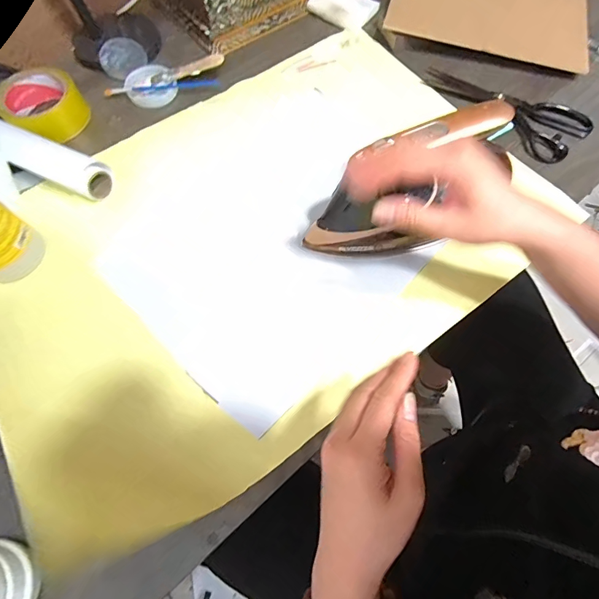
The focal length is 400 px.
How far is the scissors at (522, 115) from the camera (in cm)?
58.2
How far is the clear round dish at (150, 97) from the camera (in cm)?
57.7
